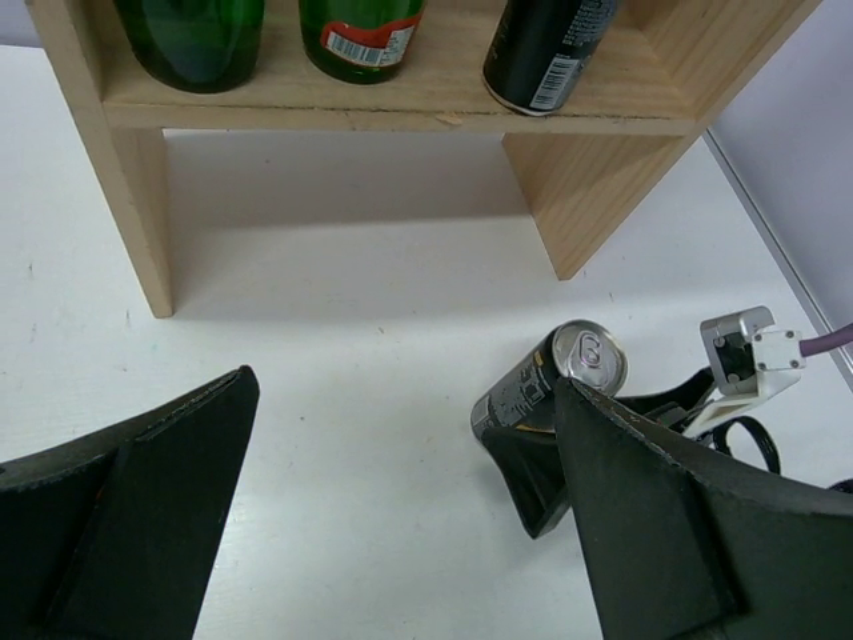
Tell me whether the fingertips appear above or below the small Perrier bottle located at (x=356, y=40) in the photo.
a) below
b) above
a
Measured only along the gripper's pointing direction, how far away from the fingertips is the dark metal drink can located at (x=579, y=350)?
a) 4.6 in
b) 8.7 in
a
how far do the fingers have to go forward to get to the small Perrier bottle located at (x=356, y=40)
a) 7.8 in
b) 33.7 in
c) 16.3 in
a
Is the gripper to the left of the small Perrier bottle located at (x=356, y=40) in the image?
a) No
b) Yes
a
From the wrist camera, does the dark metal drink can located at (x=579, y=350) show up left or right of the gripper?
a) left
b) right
b
